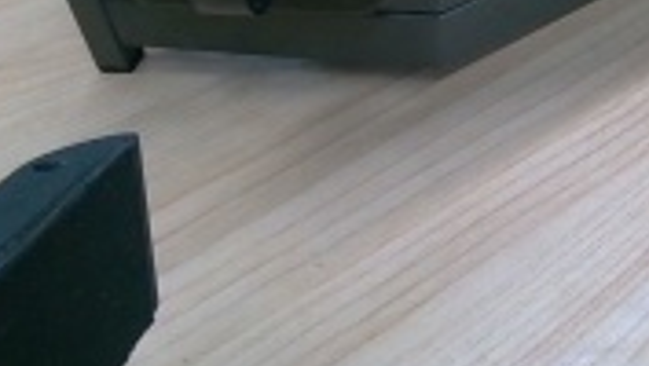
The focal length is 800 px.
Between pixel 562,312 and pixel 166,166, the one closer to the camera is pixel 562,312.
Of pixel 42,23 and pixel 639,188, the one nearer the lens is pixel 639,188.
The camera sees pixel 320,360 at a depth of 7.4 inches.
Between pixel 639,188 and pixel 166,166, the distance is 5.4 inches.
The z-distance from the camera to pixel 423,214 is 8.5 inches.
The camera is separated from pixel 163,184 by 9.4 inches.
